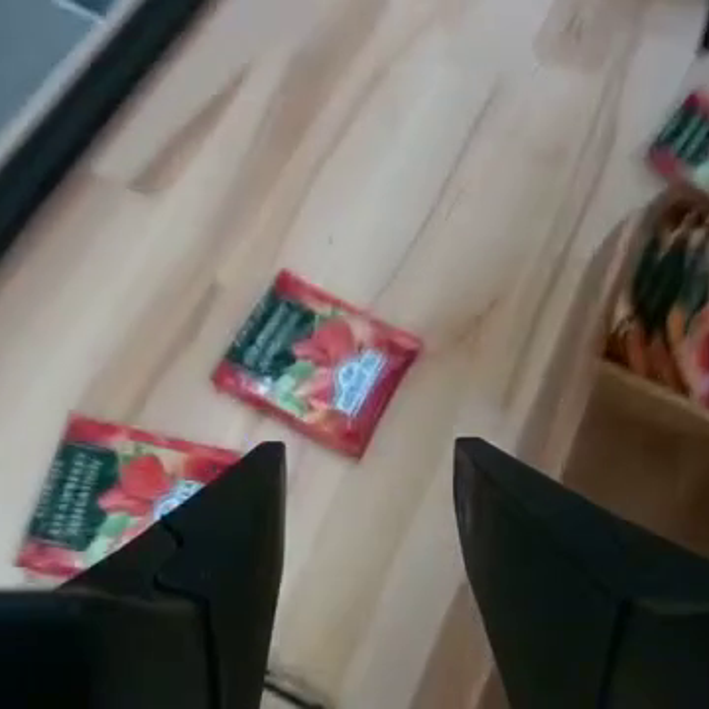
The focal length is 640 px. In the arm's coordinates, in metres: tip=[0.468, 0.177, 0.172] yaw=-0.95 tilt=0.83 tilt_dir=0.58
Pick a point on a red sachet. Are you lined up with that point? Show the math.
Red sachet: at (318, 361)
Where the gripper would land if lowered straight down: (326, 597)
Offset right in the picture ≈ -0.003 m
Offset up in the picture ≈ 0.098 m
Picture right, in the arm's axes = (cos(yaw), sin(yaw)) = (cos(-0.95), sin(-0.95)) = (0.582, -0.813)
Picture up, in the arm's axes = (-sin(yaw), cos(yaw)) = (0.813, 0.582)
Move = offset right × picture right + offset up × picture up = -0.003 × (0.582, -0.813) + 0.098 × (0.813, 0.582) = (0.078, 0.059) m
Goal = tip + move = (0.468, 0.177) + (0.078, 0.059) = (0.546, 0.236) m
Distance to move = √(0.078² + 0.059²) = 0.098 m
Lined up (within 0.02 m)? 0.098 ≥ 0.02, so no
